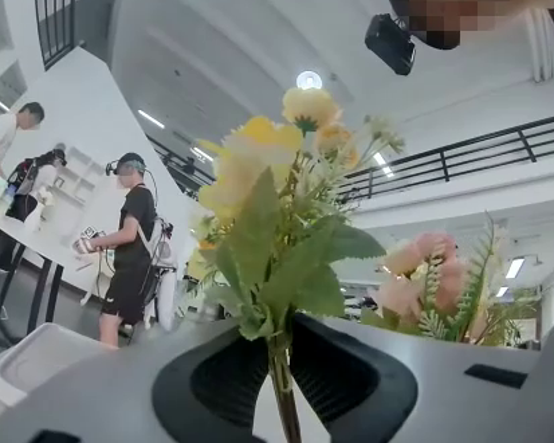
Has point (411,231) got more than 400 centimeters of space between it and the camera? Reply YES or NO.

NO

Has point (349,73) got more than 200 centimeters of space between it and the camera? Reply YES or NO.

YES

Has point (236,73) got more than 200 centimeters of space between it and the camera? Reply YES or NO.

YES

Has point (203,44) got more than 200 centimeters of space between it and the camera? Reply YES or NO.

YES

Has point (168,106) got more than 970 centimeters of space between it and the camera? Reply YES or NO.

NO

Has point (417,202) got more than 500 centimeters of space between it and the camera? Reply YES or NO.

NO

